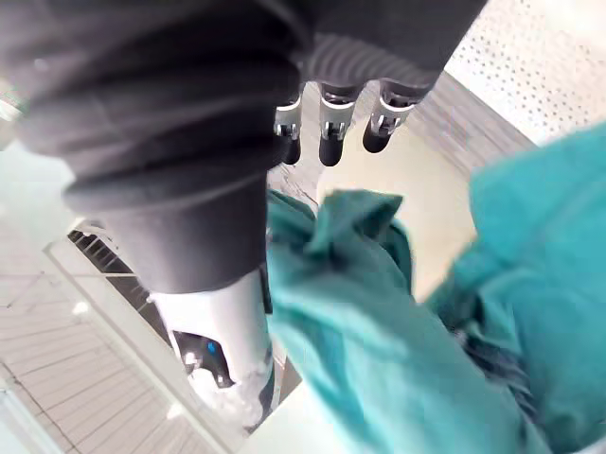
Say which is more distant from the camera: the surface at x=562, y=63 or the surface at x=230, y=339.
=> The surface at x=562, y=63
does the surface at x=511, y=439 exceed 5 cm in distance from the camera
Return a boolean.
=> True
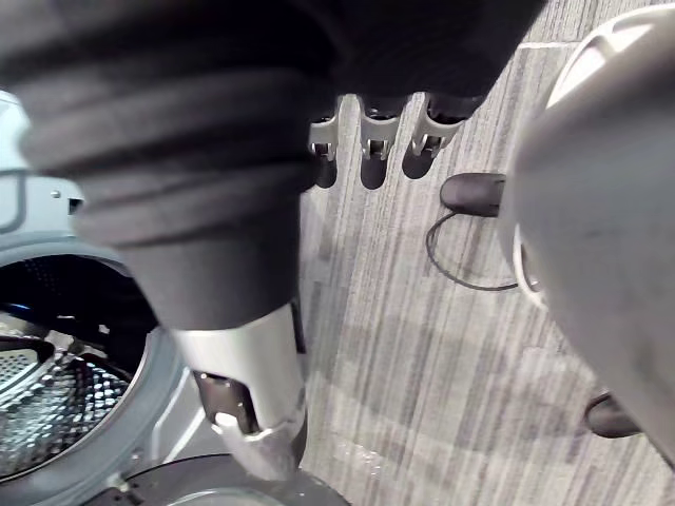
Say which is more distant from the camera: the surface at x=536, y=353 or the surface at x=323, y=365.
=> The surface at x=323, y=365
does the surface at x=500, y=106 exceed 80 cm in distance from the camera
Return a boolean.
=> False
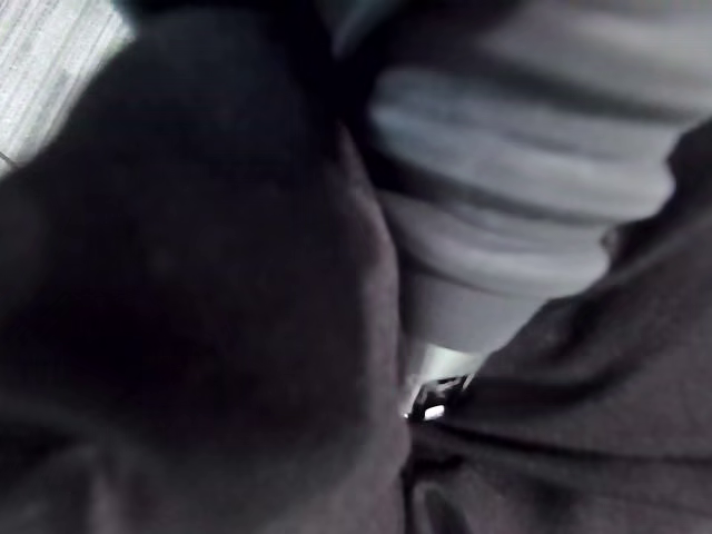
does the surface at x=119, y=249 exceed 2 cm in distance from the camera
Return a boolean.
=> True
